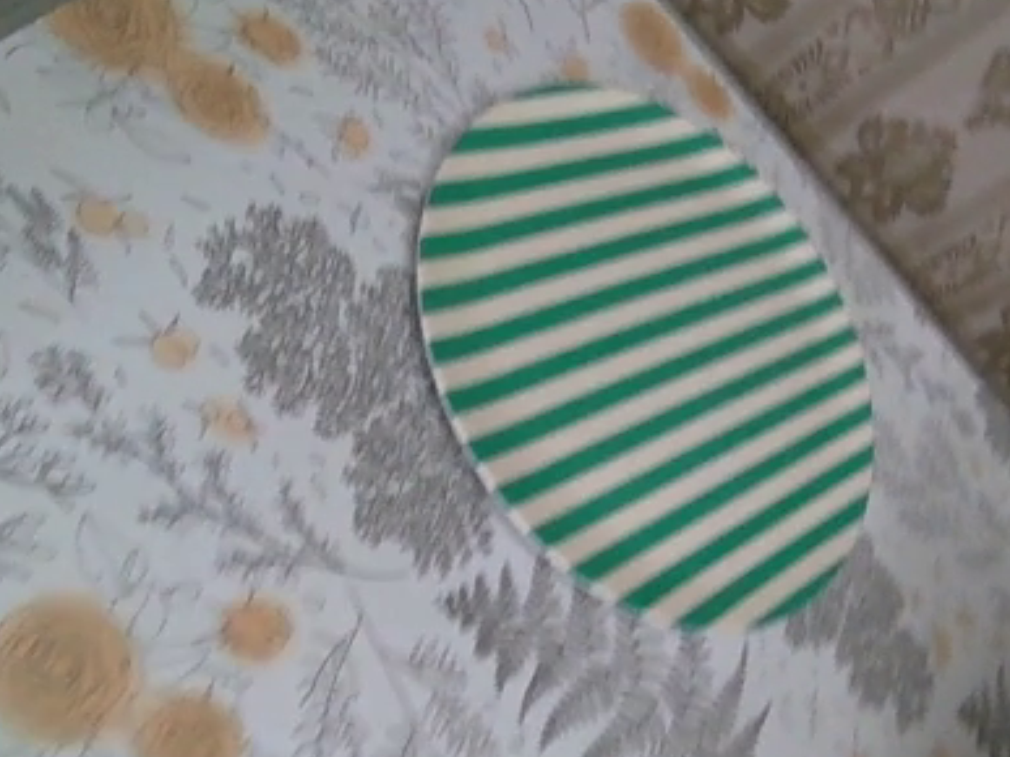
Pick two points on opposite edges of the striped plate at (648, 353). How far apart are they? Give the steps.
True size ≈ 25.2 cm
Opposite edges: (484, 116), (806, 601)
Size in pixels = √((806 − 484)² + (601 − 116)²) = 582 px
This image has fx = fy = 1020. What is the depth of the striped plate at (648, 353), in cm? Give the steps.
Distance from the camera = focal length × true size / size in pixels = 1020 × 25.2 / 582 = 44.2 cm
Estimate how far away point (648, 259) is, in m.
0.461
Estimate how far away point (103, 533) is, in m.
0.295
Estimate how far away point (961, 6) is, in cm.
50.0
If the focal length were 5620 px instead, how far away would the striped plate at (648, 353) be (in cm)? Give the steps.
Distance from the camera = focal length × true size / size in pixels = 5620 × 25.2 / 582 = 243.3 cm
